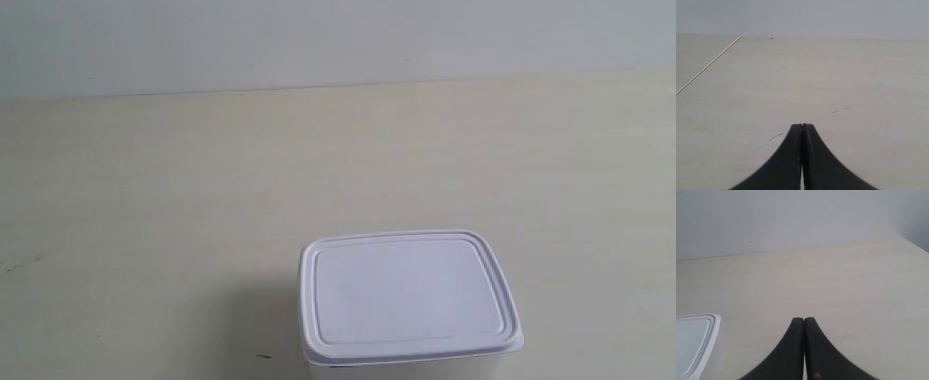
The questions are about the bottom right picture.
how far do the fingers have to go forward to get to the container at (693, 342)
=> 4.9 inches ahead.
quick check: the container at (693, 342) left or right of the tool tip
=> The container at (693, 342)? left.
